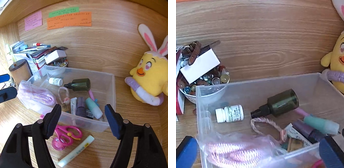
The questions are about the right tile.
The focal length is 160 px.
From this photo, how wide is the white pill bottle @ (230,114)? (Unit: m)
About 0.029 m across.
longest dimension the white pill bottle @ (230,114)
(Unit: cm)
Probably 5.0 cm.
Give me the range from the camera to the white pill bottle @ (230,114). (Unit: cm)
That's 28.3 cm.
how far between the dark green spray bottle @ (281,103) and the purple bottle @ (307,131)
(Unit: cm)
The distance is about 7.1 cm.
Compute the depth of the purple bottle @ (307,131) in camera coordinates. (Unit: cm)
26.7 cm, roughly.
